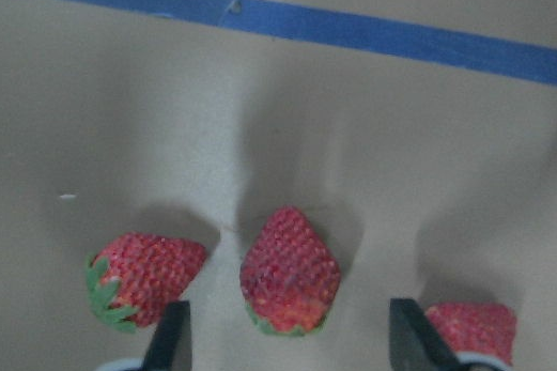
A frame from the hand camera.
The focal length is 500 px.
Tell me how far the end effector's fingertips are from the red strawberry located at (289, 269). Report lengths in inches. -> That's about 1.0 inches.
